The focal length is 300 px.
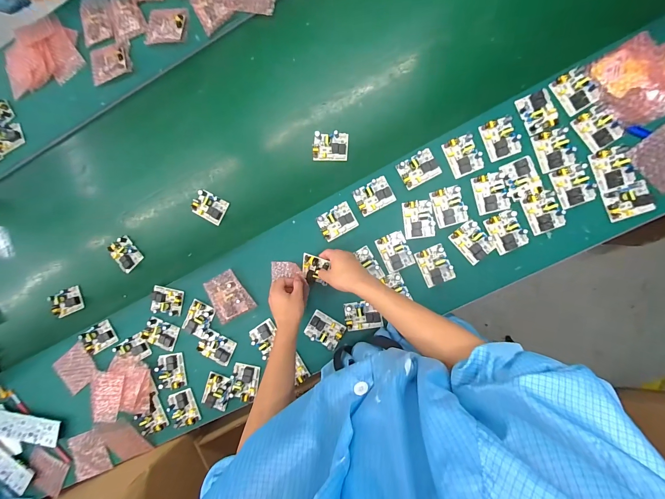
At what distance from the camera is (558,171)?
61.9 centimetres

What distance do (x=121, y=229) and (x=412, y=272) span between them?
3.466ft

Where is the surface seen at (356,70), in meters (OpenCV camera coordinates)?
(0.073, -0.530, 0.885)

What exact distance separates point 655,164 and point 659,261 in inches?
39.30

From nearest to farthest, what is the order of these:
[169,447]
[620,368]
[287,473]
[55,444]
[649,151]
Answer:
1. [287,473]
2. [649,151]
3. [169,447]
4. [55,444]
5. [620,368]

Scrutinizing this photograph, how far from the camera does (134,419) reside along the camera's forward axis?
751 mm

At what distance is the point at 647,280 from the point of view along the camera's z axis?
1.28 meters

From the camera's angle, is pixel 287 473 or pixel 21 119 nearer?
pixel 287 473

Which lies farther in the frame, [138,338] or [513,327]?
[513,327]

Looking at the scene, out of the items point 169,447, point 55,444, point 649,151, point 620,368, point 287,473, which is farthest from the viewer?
point 620,368

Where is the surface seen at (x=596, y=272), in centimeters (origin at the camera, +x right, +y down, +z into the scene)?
(115.2, 9.8, 130.4)

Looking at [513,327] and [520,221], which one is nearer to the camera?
[520,221]

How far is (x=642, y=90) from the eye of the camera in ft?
1.93

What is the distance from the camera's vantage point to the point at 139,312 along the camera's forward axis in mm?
798

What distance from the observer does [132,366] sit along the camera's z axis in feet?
2.48

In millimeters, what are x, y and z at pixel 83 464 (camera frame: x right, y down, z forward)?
(-664, 573, 797)

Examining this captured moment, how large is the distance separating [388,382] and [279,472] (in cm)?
14.8

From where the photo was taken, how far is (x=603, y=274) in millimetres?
1300

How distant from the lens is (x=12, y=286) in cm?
147.8

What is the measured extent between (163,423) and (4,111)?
3.154 ft

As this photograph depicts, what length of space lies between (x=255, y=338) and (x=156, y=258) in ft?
1.17

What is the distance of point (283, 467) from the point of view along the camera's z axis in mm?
314

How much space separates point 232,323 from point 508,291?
122.5cm
